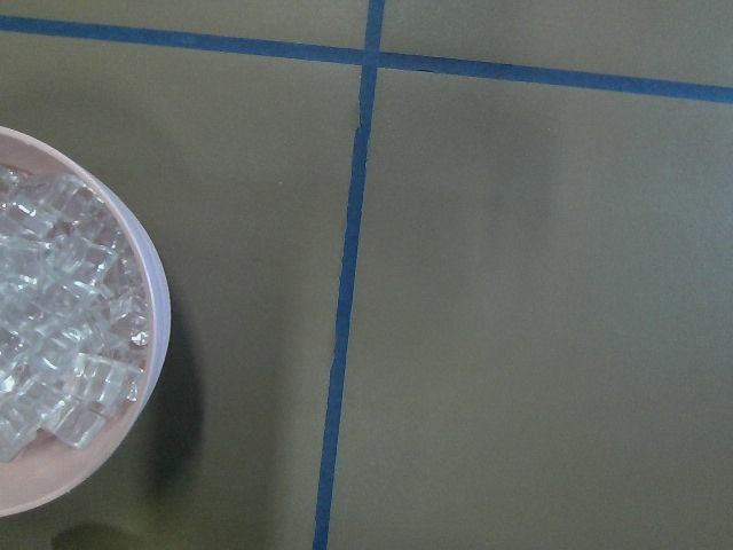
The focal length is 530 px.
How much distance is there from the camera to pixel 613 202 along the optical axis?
35.0cm

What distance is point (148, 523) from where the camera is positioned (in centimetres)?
36.7

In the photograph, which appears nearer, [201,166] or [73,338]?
[73,338]

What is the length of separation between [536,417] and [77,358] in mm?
291

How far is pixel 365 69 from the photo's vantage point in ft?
1.142

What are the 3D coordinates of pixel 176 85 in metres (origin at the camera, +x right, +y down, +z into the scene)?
(-0.126, -0.125, 0.351)

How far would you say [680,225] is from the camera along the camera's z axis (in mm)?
350

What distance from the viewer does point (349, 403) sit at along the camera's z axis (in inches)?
14.21

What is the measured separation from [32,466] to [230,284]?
15.5cm

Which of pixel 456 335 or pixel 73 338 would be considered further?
pixel 456 335

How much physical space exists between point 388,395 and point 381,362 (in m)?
0.023

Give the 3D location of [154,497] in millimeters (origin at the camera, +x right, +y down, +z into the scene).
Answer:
(-148, 155, 366)

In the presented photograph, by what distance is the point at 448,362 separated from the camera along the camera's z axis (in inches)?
14.10

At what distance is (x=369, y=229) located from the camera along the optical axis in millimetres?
354

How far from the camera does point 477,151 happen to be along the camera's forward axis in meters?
0.350

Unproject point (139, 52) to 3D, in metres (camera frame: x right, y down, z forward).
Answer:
(-0.151, -0.146, 0.350)

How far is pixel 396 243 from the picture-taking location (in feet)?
1.162

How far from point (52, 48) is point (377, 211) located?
242mm

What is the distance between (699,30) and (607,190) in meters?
0.119

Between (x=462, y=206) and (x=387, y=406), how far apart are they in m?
0.144

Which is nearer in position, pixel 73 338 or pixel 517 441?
pixel 73 338
